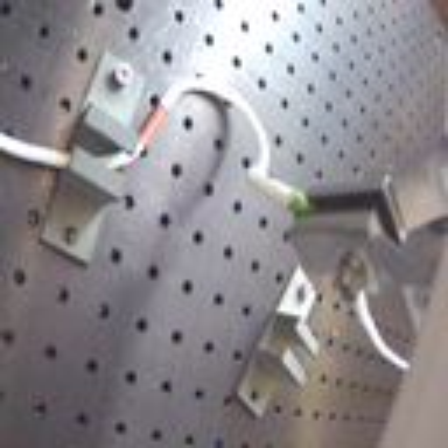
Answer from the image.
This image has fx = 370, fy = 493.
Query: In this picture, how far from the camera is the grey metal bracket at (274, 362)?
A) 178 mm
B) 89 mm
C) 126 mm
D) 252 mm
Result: D
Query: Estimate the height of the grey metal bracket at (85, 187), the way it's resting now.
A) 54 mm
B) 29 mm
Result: B
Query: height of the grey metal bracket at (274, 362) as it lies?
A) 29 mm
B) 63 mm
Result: A
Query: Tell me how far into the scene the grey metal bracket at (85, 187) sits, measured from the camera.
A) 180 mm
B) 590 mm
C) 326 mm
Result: A
